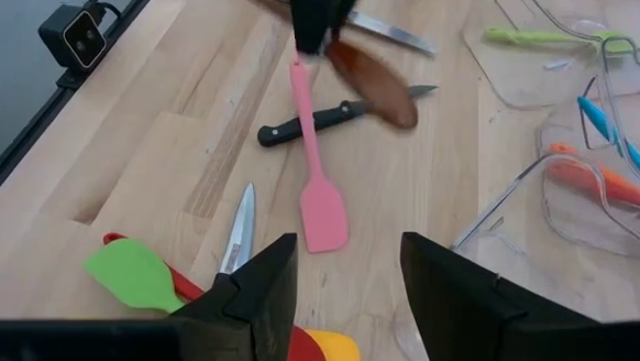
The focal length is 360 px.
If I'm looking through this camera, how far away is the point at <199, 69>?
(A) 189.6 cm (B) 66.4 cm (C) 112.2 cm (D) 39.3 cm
(D)
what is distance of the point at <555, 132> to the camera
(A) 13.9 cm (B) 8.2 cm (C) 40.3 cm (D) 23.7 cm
(C)
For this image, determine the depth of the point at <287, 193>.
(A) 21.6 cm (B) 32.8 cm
(B)
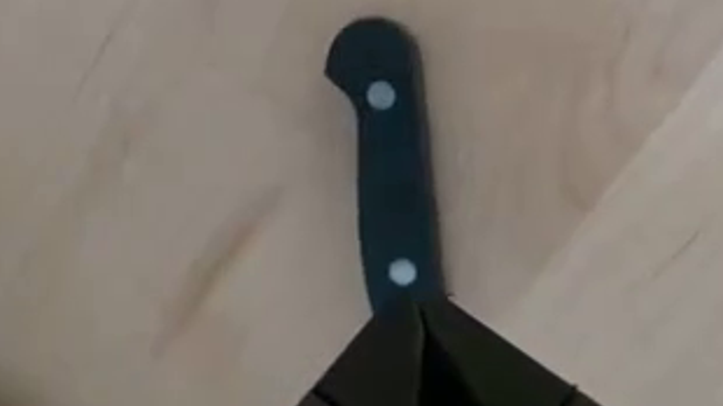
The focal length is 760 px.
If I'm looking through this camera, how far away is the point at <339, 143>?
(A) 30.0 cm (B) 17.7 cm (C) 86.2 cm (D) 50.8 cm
(B)
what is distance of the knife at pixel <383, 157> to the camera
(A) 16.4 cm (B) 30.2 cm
(A)
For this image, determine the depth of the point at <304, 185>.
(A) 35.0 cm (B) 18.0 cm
(B)
